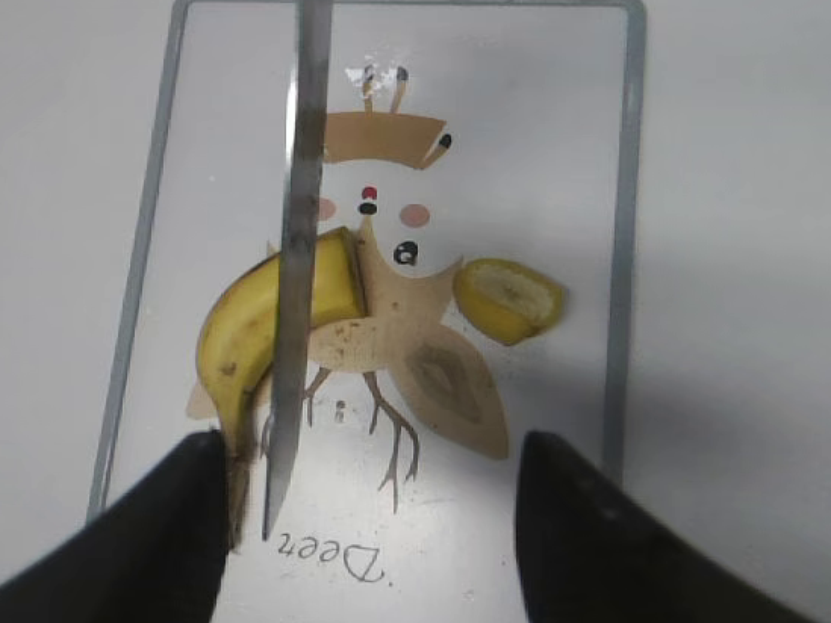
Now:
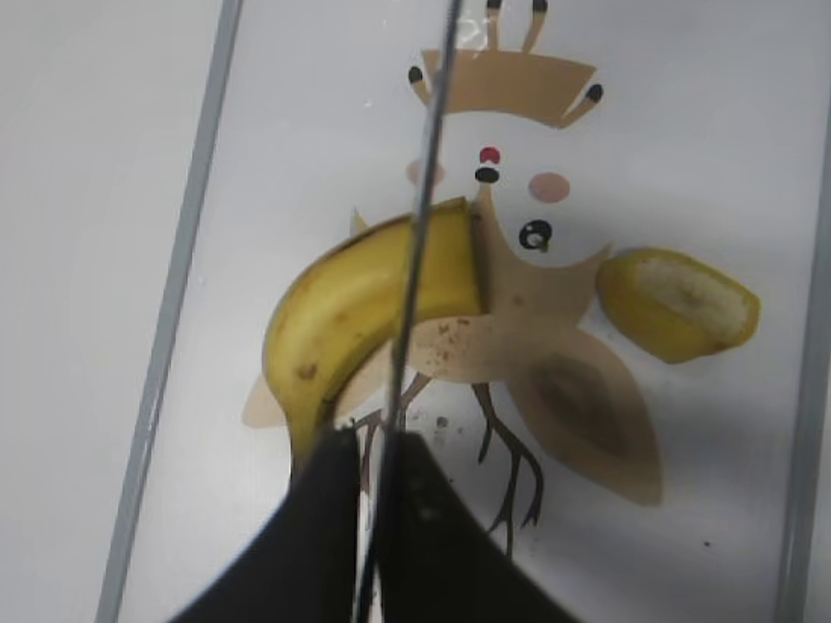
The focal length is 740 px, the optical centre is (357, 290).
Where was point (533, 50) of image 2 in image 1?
[398, 110]
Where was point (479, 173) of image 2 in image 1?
[361, 207]
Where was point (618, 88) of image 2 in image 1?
[465, 136]
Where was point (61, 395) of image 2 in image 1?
[43, 403]
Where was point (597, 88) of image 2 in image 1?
[447, 137]
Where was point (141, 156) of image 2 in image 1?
[99, 208]
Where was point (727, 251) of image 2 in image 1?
[550, 257]
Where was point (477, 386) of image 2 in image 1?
[366, 374]
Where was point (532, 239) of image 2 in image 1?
[403, 256]
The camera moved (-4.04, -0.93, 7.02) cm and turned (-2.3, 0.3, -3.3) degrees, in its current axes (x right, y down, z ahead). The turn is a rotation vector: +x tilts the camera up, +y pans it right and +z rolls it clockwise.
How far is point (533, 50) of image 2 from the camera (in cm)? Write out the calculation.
In image 1: (398, 110)
Lens distortion: small
Without the rotation = (398, 110) rotated by (2.3, -0.3, 3.3) degrees = (406, 81)
Shift in x = 406 - 533 = -127 px
Pixels from centre = 406 - 357 = 49 px
Depth = (focal length · move right - pixels from centre · move ahead) / shift = (740 · (-4.04) - 49 · 7.02) / (-127) = (-2989.6 - 343.98) / (-127) = -3333.58 / (-127) = 26.2 cm
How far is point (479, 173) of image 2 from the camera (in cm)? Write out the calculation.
In image 1: (361, 207)
Lens distortion: small
Without the rotation = (361, 207) rotated by (2.3, -0.3, 3.3) degrees = (363, 177)
Shift in x = 363 - 479 = -116 px
Pixels from centre = 363 - 357 = 6 px
Depth = (focal length · move right - pixels from centre · move ahead) / shift = (740 · (-4.04) - 6 · 7.02) / (-116) = (-2989.6 - 42.12) / (-116) = -3031.72 / (-116) = 26.1 cm
